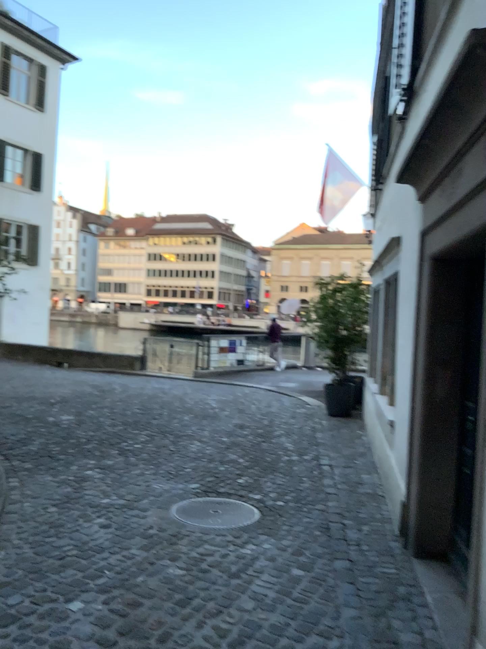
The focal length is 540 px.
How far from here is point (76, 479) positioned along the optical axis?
15.3 feet

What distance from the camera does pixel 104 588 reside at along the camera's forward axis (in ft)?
9.55

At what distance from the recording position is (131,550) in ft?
11.2

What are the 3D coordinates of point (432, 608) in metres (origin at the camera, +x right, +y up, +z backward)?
(1.03, -1.57, -2.94)

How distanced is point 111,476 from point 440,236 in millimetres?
3420

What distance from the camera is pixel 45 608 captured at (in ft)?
8.73

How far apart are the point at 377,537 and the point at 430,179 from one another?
2.49 meters

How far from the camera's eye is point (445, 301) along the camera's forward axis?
140 inches

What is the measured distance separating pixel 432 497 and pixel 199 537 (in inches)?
61.6

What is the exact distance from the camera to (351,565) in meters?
3.43

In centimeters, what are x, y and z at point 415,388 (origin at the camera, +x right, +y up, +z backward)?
(118, -48, -369)

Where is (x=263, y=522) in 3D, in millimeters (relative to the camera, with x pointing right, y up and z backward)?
(159, -1531, -4070)

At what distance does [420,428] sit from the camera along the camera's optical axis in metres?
3.57

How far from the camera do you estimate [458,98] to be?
2.40 meters

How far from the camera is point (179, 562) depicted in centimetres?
329

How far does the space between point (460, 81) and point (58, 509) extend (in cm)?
371
